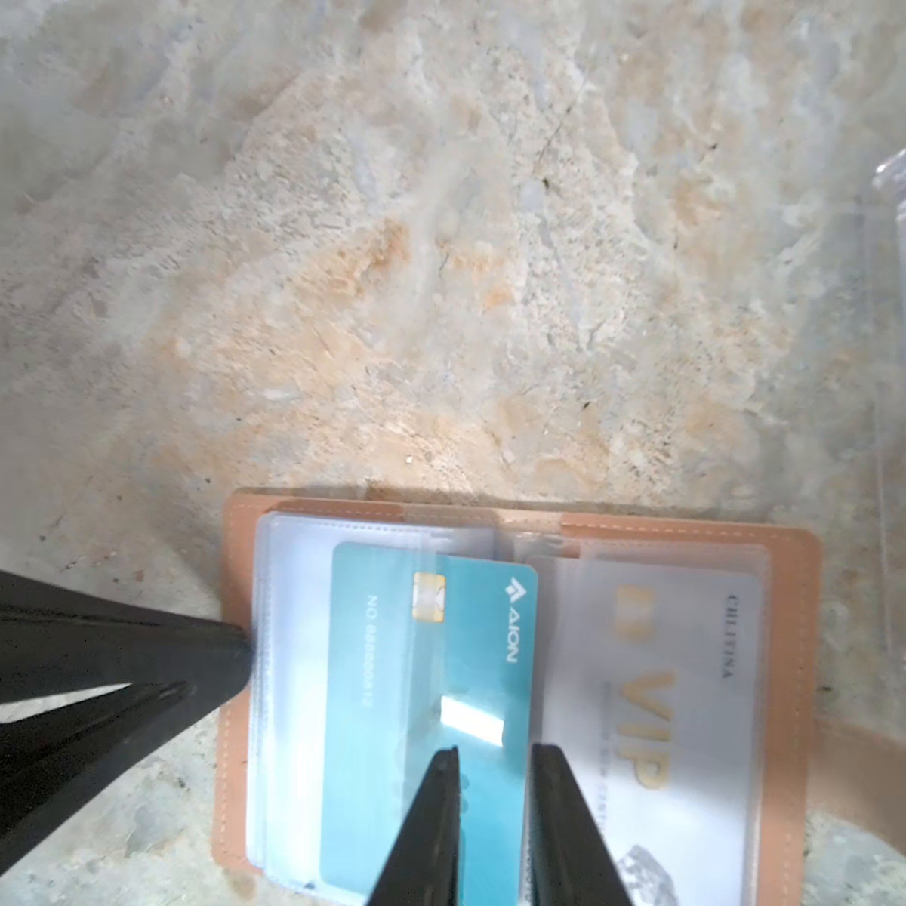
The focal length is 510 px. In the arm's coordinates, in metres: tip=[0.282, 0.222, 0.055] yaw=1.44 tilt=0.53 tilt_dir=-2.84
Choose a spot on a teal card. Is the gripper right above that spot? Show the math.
Teal card: at (391, 706)
Spot straight below the gripper: (536, 692)
Error right in the picture ≈ -0.041 m
Error up in the picture ≈ -0.008 m
Picture right, in the arm's axes = (cos(yaw), sin(yaw)) = (cos(1.44), sin(1.44)) = (0.130, 0.991)
Picture up, in the arm's axes = (-sin(yaw), cos(yaw)) = (-0.991, 0.130)
Move = error right × picture right + error up × picture up = -0.041 × (0.130, 0.991) + (-0.008) × (-0.991, 0.130) = (0.003, -0.042) m
Goal = tip + move = (0.282, 0.222) + (0.003, -0.042) = (0.285, 0.180) m
Length of the move = √(0.003² + (-0.042)²) = 0.042 m
Lined up (within 0.02 m)? 0.042 ≥ 0.02, so no
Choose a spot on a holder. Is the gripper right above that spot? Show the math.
Holder: at (234, 706)
Spot straight below the gripper: (536, 692)
Error right in the picture ≈ -0.095 m
Error up in the picture ≈ -0.015 m
Picture right, in the arm's axes = (cos(yaw), sin(yaw)) = (cos(1.44), sin(1.44)) = (0.130, 0.991)
Picture up, in the arm's axes = (-sin(yaw), cos(yaw)) = (-0.991, 0.130)
Move = error right × picture right + error up × picture up = -0.095 × (0.130, 0.991) + (-0.015) × (-0.991, 0.130) = (0.003, -0.096) m
Goal = tip + move = (0.282, 0.222) + (0.003, -0.096) = (0.285, 0.126) m
Length of the move = √(0.003² + (-0.096)²) = 0.096 m
Lined up (within 0.02 m)? 0.096 ≥ 0.02, so no
